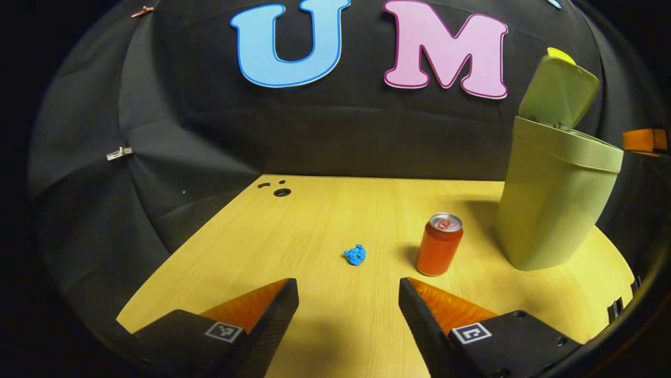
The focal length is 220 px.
Need depth of the can @ <439, 245> from the camera. Give it in cm. Digits only. 29.7
what depth is the spot at pixel <246, 108> at
Give it in cm. Digits only. 57.4
How far off is the desk @ <324, 220> from whoever took this picture in cm? Digits only. 50.2
Work out which of the spot at pixel <264, 304> and the spot at pixel <375, 192> is closer to the camera. spot at pixel <264, 304>
Length of the straight line joining the desk @ <324, 220> and the can @ <439, 245> in cm? Digits only. 27.6
